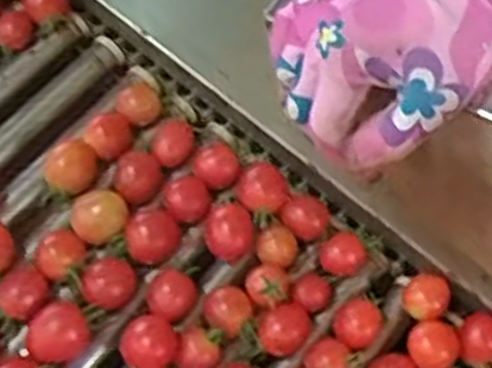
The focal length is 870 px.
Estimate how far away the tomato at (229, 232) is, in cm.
52.7
